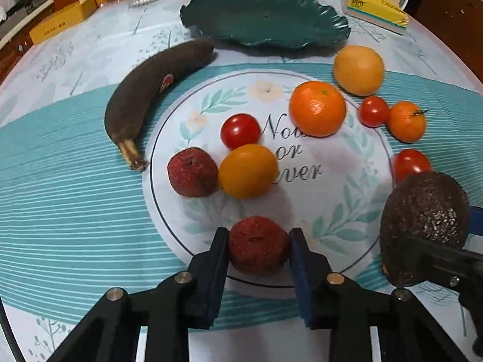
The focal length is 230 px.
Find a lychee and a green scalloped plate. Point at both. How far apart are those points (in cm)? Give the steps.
Lychee: pixel (258, 244), depth ≈ 10.2 cm
Green scalloped plate: pixel (264, 22), depth ≈ 26.9 cm
Offset across the image ≈ 24.7 cm
Depth offset = 26.9 - 10.2 = 16.7 cm
Total distance = sqrt(offset across the image^2 + depth offset^2) = sqrt(24.7^2 + 16.7^2) = 29.8 cm
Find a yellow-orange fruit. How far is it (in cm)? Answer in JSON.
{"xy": [248, 171], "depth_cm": 12.9}
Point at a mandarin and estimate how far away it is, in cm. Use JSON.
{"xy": [317, 108], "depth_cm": 15.2}
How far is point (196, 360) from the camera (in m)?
0.10
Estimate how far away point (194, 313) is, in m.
0.06
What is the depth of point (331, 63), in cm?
23.6
